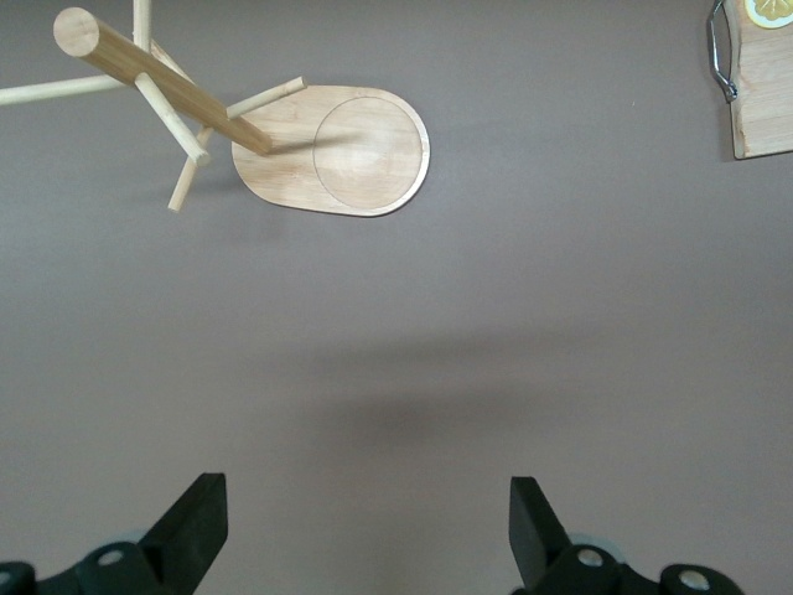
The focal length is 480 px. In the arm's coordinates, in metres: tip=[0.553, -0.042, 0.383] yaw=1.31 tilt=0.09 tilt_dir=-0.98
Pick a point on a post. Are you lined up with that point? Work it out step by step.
Post: at (83, 36)
Going straight down, the gripper lands at: (411, 305)
Gap right in the picture ≈ -0.155 m
Gap up in the picture ≈ 0.188 m
Picture right, in the arm's axes = (cos(yaw), sin(yaw)) = (cos(1.31), sin(1.31)) = (0.258, 0.966)
Picture up, in the arm's axes = (-sin(yaw), cos(yaw)) = (-0.966, 0.258)
Move = gap right × picture right + gap up × picture up = -0.155 × (0.258, 0.966) + 0.188 × (-0.966, 0.258) = (-0.222, -0.101) m
Goal = tip + move = (0.553, -0.042) + (-0.222, -0.101) = (0.331, -0.143) m
Distance to move = √((-0.222)² + (-0.101)²) = 0.244 m
Lined up (within 0.02 m)? 0.244 ≥ 0.02, so no
